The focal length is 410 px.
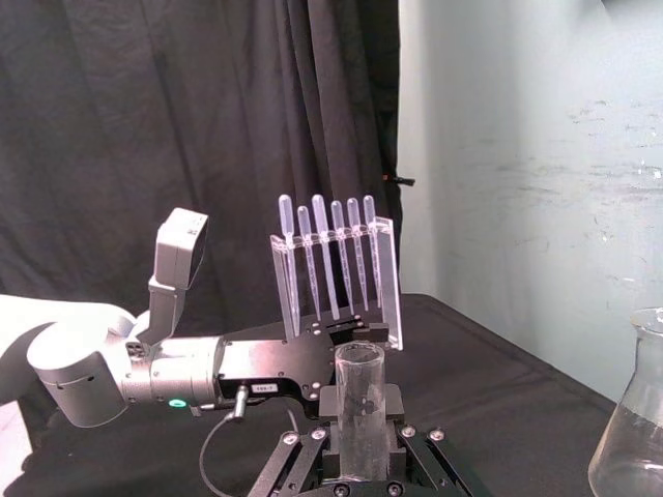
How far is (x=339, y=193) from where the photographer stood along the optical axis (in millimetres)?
939

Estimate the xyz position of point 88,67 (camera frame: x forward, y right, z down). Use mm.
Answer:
(1074, -656, -499)

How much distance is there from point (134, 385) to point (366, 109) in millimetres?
768

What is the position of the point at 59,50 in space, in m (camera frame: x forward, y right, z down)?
(1.058, -0.722, -0.538)

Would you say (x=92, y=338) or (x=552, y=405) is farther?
(x=552, y=405)

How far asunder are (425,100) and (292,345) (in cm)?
108.2

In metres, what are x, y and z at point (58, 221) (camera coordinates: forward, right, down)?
(1.164, -0.797, -0.098)

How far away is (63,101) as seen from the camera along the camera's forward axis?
108.9 cm

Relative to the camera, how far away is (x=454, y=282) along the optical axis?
50.28 inches

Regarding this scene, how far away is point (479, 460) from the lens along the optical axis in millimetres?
378

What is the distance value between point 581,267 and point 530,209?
6.72 inches

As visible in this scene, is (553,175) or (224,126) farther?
(224,126)

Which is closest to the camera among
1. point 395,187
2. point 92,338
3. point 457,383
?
point 92,338

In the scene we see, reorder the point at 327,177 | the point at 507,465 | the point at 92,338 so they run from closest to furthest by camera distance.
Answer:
the point at 92,338 → the point at 507,465 → the point at 327,177

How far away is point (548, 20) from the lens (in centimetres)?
75.7

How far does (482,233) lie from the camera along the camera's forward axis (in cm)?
108.8

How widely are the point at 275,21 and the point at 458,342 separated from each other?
906mm

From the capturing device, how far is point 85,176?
114.2 centimetres

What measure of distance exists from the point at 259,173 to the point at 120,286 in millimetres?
546

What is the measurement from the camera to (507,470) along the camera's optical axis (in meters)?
0.36

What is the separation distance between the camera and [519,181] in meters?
0.91

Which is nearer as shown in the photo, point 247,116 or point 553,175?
point 553,175

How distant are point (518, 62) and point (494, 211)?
341 millimetres
